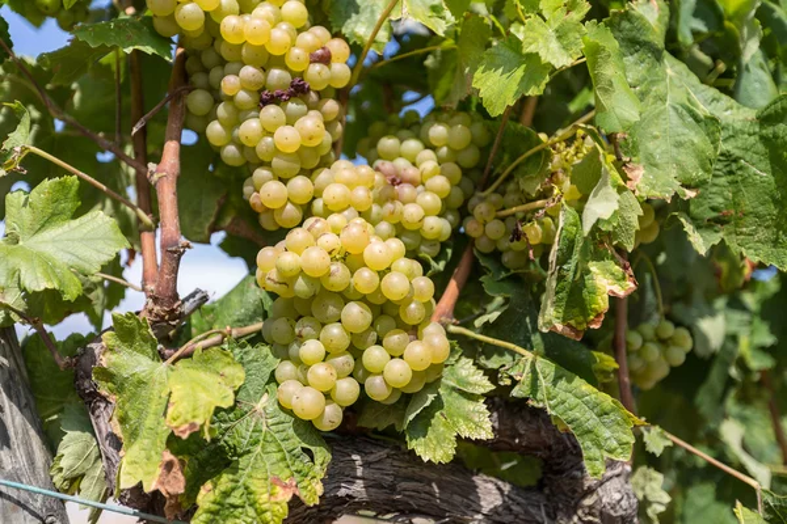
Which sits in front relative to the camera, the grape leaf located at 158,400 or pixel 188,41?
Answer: the grape leaf located at 158,400
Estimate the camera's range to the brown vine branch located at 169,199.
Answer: 62 centimetres
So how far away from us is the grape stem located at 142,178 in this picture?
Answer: 66 centimetres
